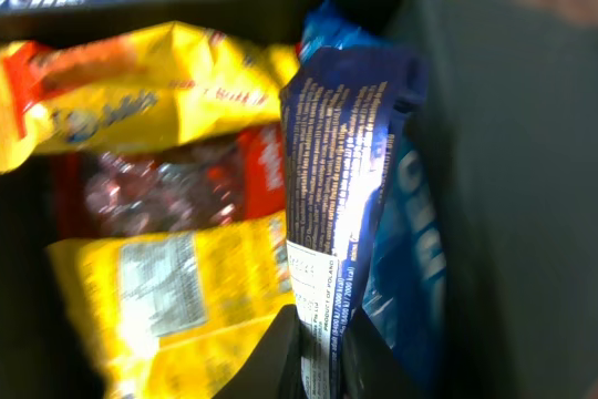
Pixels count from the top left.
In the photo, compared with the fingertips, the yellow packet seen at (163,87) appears higher.
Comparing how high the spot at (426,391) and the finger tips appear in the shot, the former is lower.
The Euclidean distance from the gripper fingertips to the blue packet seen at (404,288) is 7 centimetres.
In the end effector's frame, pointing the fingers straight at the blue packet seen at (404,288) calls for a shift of 4 centimetres to the right and 3 centimetres down.
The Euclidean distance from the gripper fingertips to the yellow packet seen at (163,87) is 11 centimetres.
